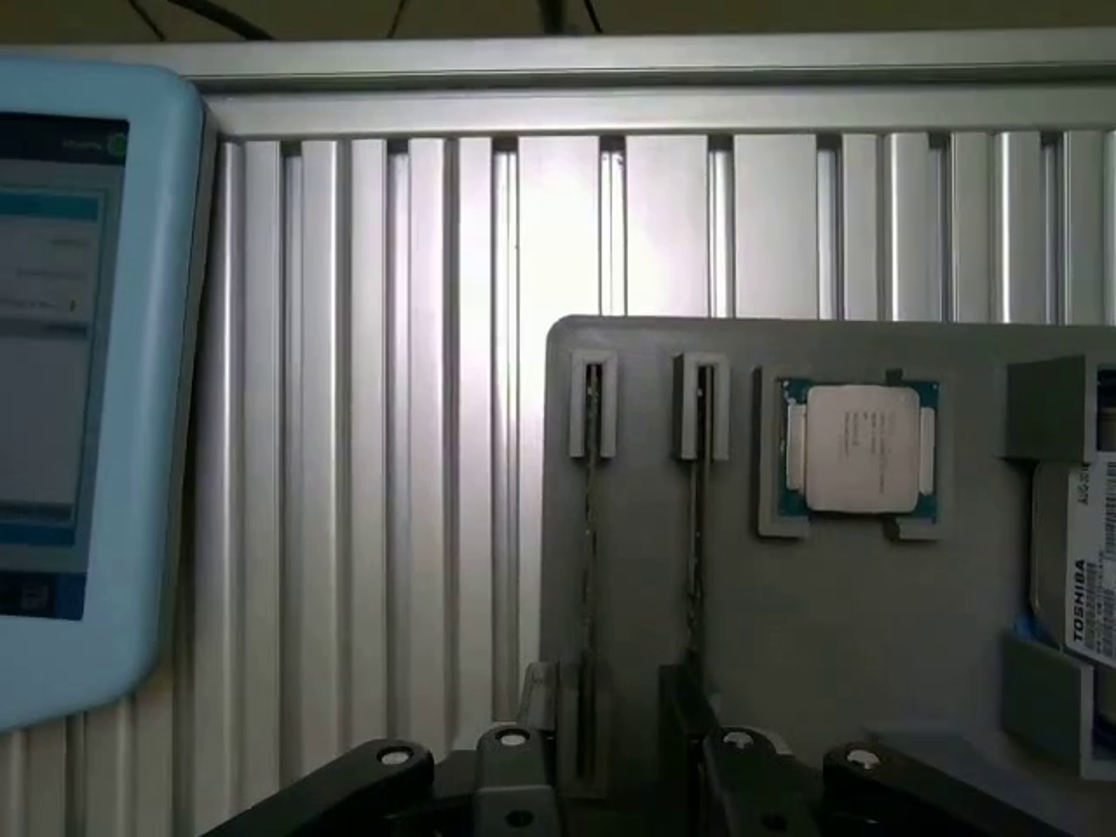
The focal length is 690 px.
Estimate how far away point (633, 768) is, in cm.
24.0
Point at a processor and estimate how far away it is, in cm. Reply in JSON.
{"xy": [860, 449], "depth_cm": 22.7}
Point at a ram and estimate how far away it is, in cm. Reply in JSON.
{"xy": [592, 558], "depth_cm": 23.7}
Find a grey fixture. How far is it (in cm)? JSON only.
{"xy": [837, 696], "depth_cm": 23.9}
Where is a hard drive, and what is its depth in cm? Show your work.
Location: (1081, 583)
Edges: (1073, 466), (1073, 651)
Apparent span = 651 - 466 = 185 px
Actual span: about 5.7 cm
Depth = focal length * actual span / apparent span = 690 * 5.7 / 185 = 21.3 cm
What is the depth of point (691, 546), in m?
0.238
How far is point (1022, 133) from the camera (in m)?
0.248
